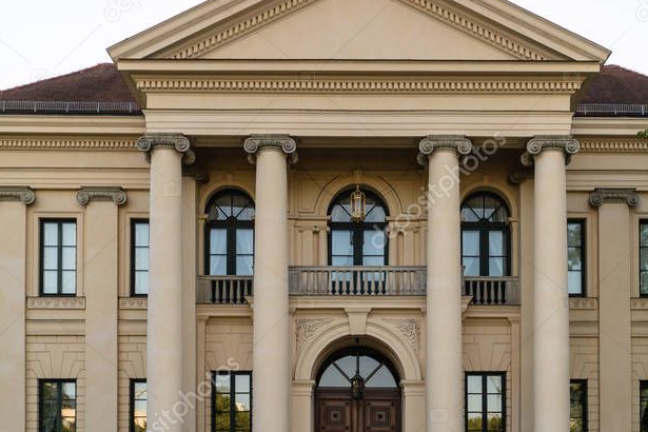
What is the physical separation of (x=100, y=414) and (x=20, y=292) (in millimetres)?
4071

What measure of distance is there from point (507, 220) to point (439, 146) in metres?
4.24

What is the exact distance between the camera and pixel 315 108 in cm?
3280

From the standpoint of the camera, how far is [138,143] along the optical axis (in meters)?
32.7

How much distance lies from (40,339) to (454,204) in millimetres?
12318

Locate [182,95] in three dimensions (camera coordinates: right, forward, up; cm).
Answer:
(-353, 3293, 302)

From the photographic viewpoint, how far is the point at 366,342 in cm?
3466

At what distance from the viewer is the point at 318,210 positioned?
3537 cm

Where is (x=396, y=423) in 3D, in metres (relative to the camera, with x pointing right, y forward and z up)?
(1.92, 34.36, -5.48)

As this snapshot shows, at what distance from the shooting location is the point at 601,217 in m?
36.1

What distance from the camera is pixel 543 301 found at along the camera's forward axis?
32062 mm

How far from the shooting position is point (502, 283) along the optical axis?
115ft

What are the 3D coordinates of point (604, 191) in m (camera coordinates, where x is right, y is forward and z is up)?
(7.80, 36.03, 0.69)

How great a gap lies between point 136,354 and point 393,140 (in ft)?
31.1

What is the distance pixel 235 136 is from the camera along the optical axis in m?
32.8

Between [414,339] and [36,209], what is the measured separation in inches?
446

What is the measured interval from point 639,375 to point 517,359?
12.1 feet

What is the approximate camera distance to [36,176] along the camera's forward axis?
1445 inches
